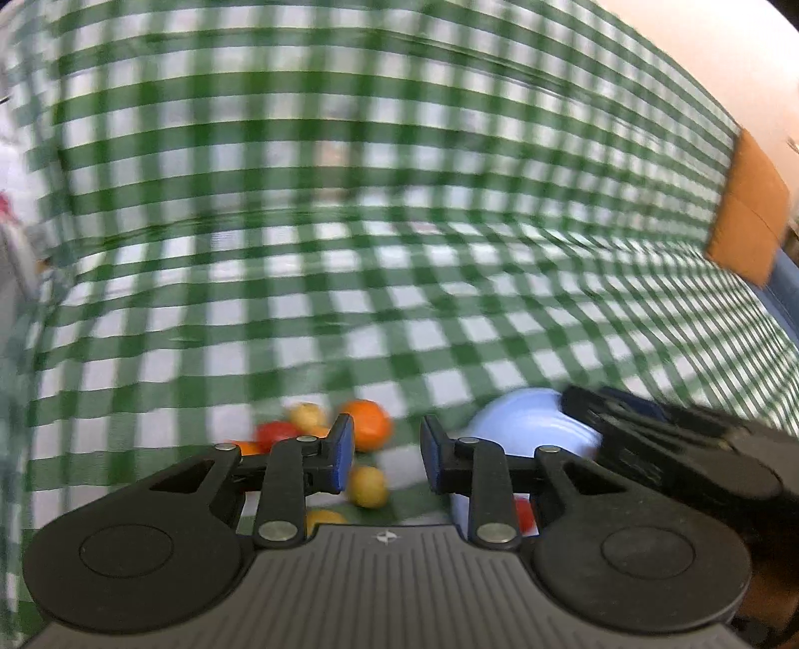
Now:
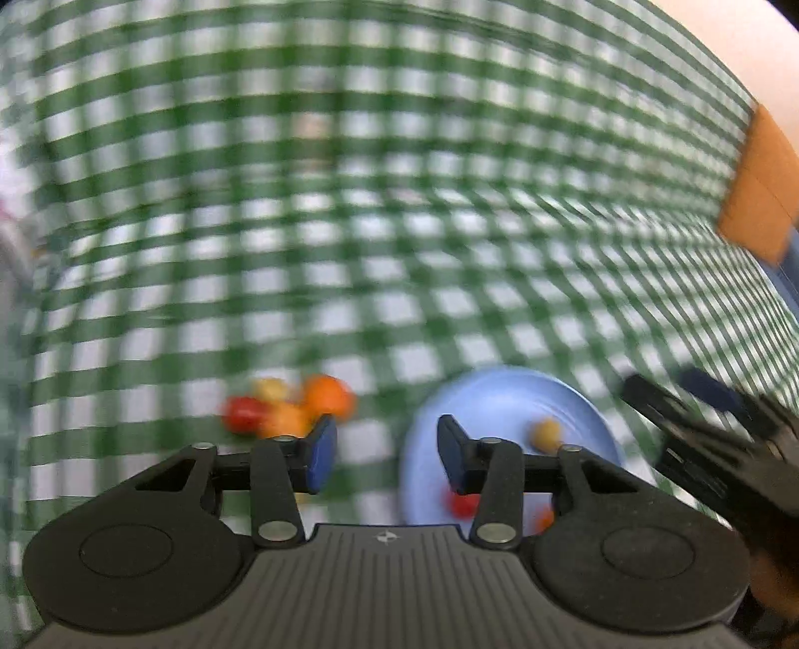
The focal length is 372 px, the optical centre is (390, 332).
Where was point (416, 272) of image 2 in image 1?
[439, 300]
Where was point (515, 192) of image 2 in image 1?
[522, 226]
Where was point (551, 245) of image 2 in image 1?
[560, 275]
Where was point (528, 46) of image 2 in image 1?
[535, 82]
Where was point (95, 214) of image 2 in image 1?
[106, 230]
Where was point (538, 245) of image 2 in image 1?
[548, 275]
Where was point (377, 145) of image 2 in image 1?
[394, 176]
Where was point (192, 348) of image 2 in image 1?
[213, 371]
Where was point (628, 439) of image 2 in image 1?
hidden
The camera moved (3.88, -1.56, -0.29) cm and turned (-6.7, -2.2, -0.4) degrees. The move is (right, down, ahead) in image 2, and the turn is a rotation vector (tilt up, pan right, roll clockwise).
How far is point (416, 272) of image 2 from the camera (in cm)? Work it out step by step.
Match in image 1: (439, 300)
Lens distortion: small
With the camera's turn undone = (439, 300) rotated by (6.7, 2.2, 0.4) degrees = (455, 256)
Disparity in x = 455 − 416 = 39 px
Pixels from centre = 455 − 390 = 65 px
Depth = (focal length × move right − pixels from centre × move ahead) ÷ disparity = (372 × 3.88 − 65 × (-0.29)) ÷ 39 = (1443.36 − (-18.85)) ÷ 39 = 1462.21 ÷ 39 = 37.5 cm
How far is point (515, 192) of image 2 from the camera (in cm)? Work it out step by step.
Match in image 1: (522, 226)
Lens distortion: too large to triangulate
Depth by eye ≈ 50.3 cm
